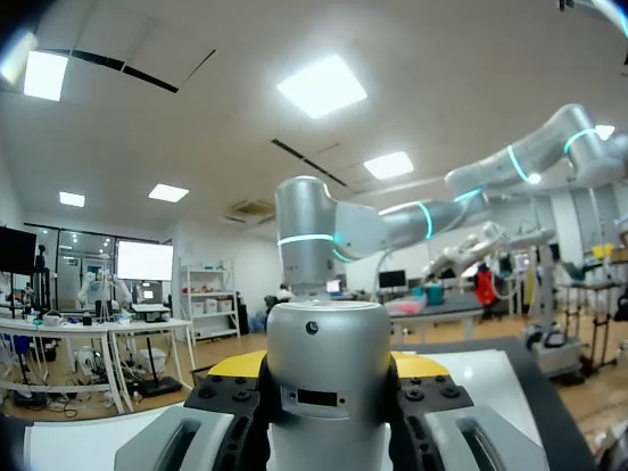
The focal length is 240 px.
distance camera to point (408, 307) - 159.1 centimeters.
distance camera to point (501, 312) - 355.5 centimeters.
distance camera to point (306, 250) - 39.1 centimeters.
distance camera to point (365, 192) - 424.9 centimeters.
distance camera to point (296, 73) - 159.7 centimeters.
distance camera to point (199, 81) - 155.2 centimeters.
